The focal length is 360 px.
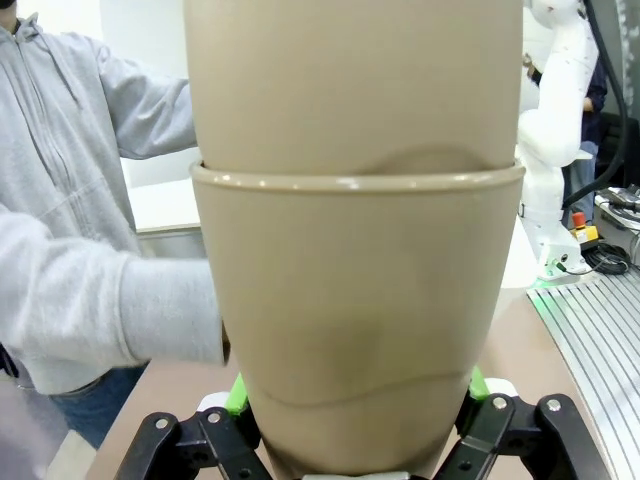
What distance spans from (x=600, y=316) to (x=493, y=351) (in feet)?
1.425

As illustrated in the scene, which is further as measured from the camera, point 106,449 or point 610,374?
point 610,374

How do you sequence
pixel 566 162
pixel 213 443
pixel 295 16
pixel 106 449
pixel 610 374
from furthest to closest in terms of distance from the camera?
pixel 566 162, pixel 610 374, pixel 106 449, pixel 213 443, pixel 295 16

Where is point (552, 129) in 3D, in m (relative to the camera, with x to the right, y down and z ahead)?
(0.484, -0.245, 0.624)

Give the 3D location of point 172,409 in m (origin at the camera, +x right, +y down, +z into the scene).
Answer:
(-0.196, 0.215, 0.419)

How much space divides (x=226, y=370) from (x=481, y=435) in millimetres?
459

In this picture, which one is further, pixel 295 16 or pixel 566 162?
pixel 566 162

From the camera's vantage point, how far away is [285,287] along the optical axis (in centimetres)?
6.6

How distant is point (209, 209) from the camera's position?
6.8 cm

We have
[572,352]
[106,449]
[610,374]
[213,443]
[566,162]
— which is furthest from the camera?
[566,162]

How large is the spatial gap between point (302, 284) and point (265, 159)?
23mm

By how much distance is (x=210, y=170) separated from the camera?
6.6 centimetres

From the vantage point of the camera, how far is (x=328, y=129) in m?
0.054

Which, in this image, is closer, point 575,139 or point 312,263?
point 312,263

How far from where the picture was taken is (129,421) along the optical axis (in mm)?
398

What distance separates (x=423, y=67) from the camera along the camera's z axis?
50mm

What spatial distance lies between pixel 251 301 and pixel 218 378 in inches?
17.87

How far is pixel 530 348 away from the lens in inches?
17.12

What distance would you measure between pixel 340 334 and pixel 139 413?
1.547 ft

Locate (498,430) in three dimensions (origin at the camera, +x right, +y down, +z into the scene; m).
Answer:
(0.047, 0.049, 0.080)

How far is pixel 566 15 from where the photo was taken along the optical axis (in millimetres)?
525

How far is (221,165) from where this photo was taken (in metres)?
0.064

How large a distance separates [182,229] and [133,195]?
1.585 feet
